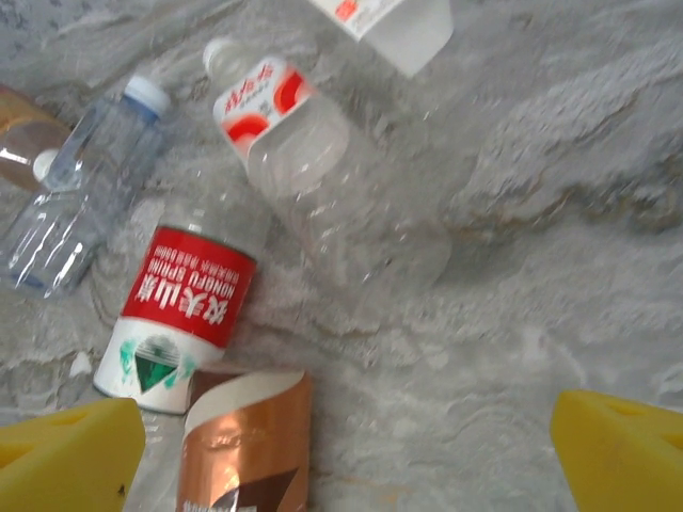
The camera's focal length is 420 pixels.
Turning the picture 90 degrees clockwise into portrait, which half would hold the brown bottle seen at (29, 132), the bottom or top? top
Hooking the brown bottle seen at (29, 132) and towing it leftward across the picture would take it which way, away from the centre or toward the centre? away from the centre
